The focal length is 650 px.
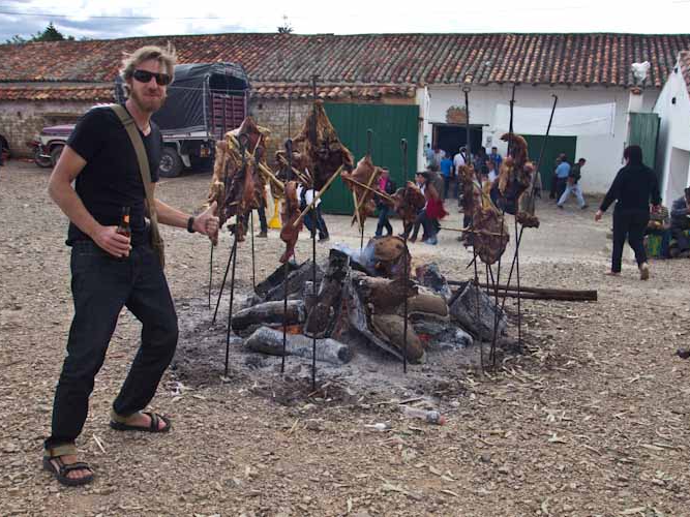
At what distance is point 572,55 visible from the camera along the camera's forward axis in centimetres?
2116

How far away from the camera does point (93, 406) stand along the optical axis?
165 inches

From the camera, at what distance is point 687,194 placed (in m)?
11.3

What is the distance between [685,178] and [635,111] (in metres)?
5.52

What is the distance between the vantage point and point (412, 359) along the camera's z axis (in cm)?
525

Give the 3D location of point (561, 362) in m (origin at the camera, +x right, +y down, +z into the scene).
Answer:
(1.81, 0.87, 5.41)

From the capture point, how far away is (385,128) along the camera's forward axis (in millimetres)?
15581

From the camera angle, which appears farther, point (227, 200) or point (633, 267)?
point (633, 267)

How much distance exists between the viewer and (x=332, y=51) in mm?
24300

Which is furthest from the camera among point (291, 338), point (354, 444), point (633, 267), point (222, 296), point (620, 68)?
point (620, 68)

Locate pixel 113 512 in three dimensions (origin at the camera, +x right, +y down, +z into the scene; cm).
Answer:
(-111, 122, 311)

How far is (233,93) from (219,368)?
17226 millimetres

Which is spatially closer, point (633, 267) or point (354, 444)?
point (354, 444)

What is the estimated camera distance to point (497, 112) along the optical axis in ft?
60.0

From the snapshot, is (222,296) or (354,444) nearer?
(354,444)

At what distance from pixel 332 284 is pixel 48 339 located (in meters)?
2.44

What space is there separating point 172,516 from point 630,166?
7877mm

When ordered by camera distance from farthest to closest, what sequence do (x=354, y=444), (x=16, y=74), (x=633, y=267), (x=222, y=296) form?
(x=16, y=74) → (x=633, y=267) → (x=222, y=296) → (x=354, y=444)

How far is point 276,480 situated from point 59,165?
1955 millimetres

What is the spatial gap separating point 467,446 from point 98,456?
214cm

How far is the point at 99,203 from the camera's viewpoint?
3.29 m

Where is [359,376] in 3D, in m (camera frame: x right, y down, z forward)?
(0.11, 0.90, 4.90)

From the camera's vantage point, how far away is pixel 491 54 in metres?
21.9
